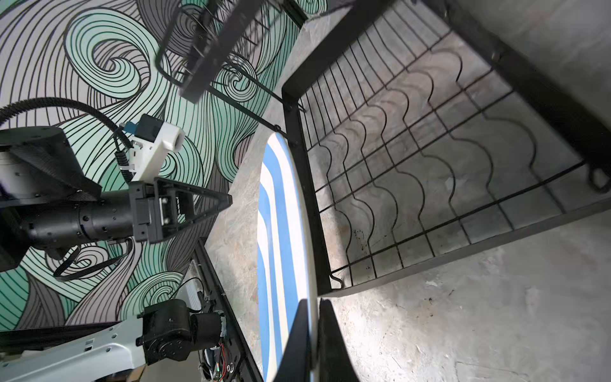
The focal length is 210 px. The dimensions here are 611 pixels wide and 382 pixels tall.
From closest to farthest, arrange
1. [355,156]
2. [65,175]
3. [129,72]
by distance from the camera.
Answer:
1. [65,175]
2. [355,156]
3. [129,72]

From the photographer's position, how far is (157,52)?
1.678ft

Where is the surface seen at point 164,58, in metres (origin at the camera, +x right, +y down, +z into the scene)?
(-0.361, -0.299, 0.525)

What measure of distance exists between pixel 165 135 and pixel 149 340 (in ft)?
1.021

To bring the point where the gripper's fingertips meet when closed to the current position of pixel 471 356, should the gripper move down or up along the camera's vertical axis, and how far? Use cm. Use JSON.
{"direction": "down", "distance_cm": 9.8}

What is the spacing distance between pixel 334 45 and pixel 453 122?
28.4 cm

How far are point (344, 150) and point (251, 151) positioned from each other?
0.358 meters

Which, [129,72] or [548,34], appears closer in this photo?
[548,34]

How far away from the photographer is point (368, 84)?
373 millimetres

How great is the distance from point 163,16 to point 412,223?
67.4 cm

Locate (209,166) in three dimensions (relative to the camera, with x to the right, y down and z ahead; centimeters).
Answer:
(-31.4, -6.6, 66.4)

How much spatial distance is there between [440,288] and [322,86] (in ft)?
1.324

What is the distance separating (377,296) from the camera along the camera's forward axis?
0.274 m

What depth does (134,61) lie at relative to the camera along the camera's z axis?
1.627 feet

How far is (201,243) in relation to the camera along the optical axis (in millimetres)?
669

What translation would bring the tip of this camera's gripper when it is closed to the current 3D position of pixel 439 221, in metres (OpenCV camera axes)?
(0.145, -0.016, 0.149)

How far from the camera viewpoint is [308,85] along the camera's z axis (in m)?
0.482

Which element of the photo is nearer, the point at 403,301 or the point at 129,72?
the point at 403,301

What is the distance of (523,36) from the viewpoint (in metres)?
0.250

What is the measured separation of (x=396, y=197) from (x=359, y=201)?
0.184ft

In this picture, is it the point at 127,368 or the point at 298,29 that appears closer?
the point at 127,368

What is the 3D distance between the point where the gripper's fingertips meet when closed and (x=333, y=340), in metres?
0.029

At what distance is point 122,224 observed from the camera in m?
0.251

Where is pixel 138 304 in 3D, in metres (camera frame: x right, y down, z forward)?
(-0.529, 0.329, 0.656)

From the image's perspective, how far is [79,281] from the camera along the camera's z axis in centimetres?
55.1

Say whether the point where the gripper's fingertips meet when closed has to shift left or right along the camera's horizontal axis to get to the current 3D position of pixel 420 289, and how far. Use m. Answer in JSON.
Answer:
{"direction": "right", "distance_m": 0.125}

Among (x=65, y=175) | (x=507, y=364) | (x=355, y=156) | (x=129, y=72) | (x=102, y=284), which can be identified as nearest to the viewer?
(x=507, y=364)
